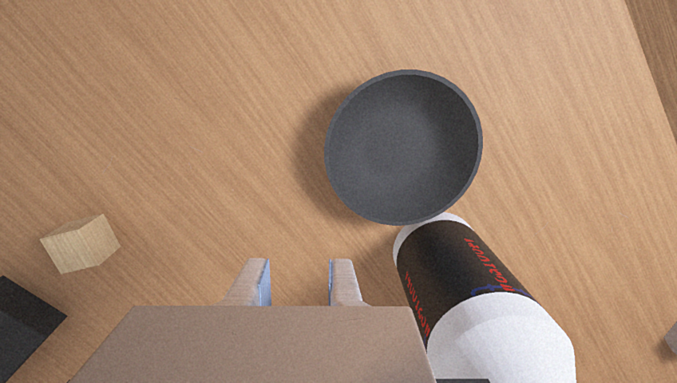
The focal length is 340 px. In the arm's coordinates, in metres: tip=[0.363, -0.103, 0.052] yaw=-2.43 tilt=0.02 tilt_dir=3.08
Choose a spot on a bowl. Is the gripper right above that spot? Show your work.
Bowl: at (403, 147)
Where the gripper would land: (314, 167)
Gap right in the picture ≈ 0.064 m
Gap up in the picture ≈ 0.016 m
Picture right, in the arm's axes = (cos(yaw), sin(yaw)) = (cos(-2.43), sin(-2.43)) = (-0.757, -0.653)
Picture up, in the arm's axes = (-sin(yaw), cos(yaw)) = (0.653, -0.757)
Move = gap right × picture right + gap up × picture up = 0.064 × (-0.757, -0.653) + 0.016 × (0.653, -0.757) = (-0.038, -0.054) m
Goal = tip + move = (0.363, -0.103) + (-0.038, -0.054) = (0.325, -0.157) m
Length of the move = √((-0.038)² + (-0.054)²) = 0.066 m
Lined up (within 0.02 m)? 0.066 ≥ 0.02, so no
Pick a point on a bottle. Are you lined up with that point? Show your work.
Bottle: at (477, 309)
Where the gripper would land: (314, 167)
Gap right in the picture ≈ 0.082 m
Gap up in the picture ≈ -0.039 m
Picture right, in the arm's axes = (cos(yaw), sin(yaw)) = (cos(-2.43), sin(-2.43)) = (-0.757, -0.653)
Picture up, in the arm's axes = (-sin(yaw), cos(yaw)) = (0.653, -0.757)
Move = gap right × picture right + gap up × picture up = 0.082 × (-0.757, -0.653) + (-0.039) × (0.653, -0.757) = (-0.088, -0.024) m
Goal = tip + move = (0.363, -0.103) + (-0.088, -0.024) = (0.275, -0.127) m
Length of the move = √((-0.088)² + (-0.024)²) = 0.091 m
Lined up (within 0.02 m)? 0.091 ≥ 0.02, so no
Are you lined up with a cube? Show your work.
Cube: at (81, 243)
Where the gripper would land: (314, 167)
Gap right in the picture ≈ -0.160 m
Gap up in the picture ≈ -0.049 m
Picture right, in the arm's axes = (cos(yaw), sin(yaw)) = (cos(-2.43), sin(-2.43)) = (-0.757, -0.653)
Picture up, in the arm's axes = (-sin(yaw), cos(yaw)) = (0.653, -0.757)
Move = gap right × picture right + gap up × picture up = -0.160 × (-0.757, -0.653) + (-0.049) × (0.653, -0.757) = (0.089, 0.142) m
Goal = tip + move = (0.363, -0.103) + (0.089, 0.142) = (0.452, 0.039) m
Length of the move = √(0.089² + 0.142²) = 0.168 m
Lined up (within 0.02 m)? 0.168 ≥ 0.02, so no
